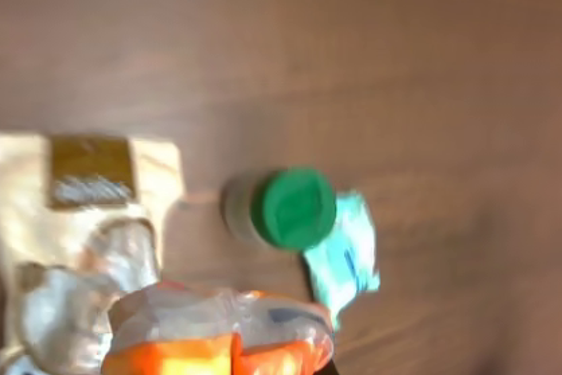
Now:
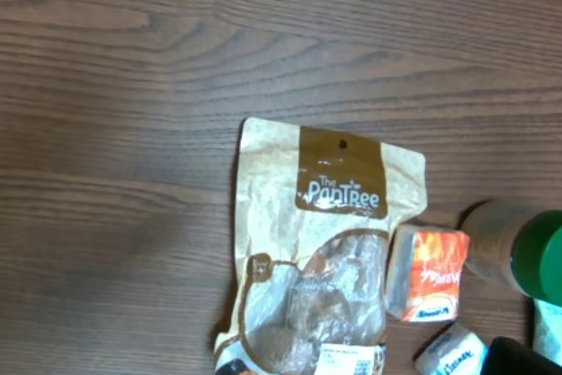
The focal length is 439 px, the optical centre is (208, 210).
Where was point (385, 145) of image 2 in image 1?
[133, 140]
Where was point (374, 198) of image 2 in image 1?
[125, 189]
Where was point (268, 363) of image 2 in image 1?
[58, 369]
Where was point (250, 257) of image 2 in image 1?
[16, 268]
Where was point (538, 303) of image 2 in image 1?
[305, 256]
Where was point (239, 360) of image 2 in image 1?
[28, 374]
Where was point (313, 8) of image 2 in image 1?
[37, 26]
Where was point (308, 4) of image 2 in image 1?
[31, 23]
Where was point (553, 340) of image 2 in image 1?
[322, 284]
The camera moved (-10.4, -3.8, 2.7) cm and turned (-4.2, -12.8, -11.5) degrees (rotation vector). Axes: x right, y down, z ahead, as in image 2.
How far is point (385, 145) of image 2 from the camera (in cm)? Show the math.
Same point in image 1: (133, 140)
Lens distortion: small
Without the rotation = (133, 140) rotated by (4.2, 12.8, 11.5) degrees = (250, 104)
Shift in x = 250 - 385 = -135 px
Pixels from centre = 250 - 208 = 42 px
Depth = (focal length * move right - pixels from centre * move ahead) / shift = (439 * (-10.4) - 42 * 2.7) / (-135) = (-4565.6 - 113.4) / (-135) = -4679 / (-135) = 34.7 cm
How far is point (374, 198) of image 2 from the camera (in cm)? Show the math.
Same point in image 1: (125, 189)
Lens distortion: small
Without the rotation = (125, 189) rotated by (4.2, 12.8, 11.5) degrees = (232, 151)
Shift in x = 232 - 374 = -142 px
Pixels from centre = 232 - 208 = 24 px
Depth = (focal length * move right - pixels from centre * move ahead) / shift = (439 * (-10.4) - 24 * 2.7) / (-142) = (-4565.6 - 64.8) / (-142) = -4630.4 / (-142) = 32.6 cm
